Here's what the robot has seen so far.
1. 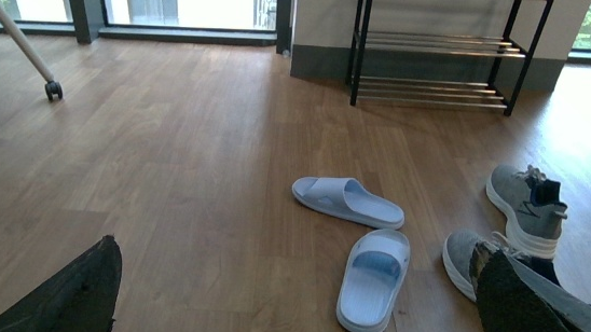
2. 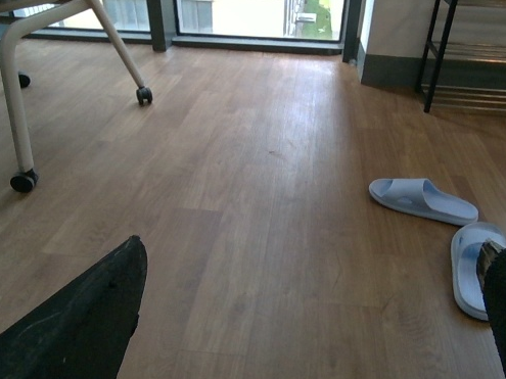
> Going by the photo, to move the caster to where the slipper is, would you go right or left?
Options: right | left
right
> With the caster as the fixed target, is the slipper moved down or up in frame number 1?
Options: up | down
up
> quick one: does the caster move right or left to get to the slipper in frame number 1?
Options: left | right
right
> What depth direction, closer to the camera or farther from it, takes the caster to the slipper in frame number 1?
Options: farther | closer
closer
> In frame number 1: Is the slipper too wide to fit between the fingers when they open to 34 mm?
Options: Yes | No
Yes
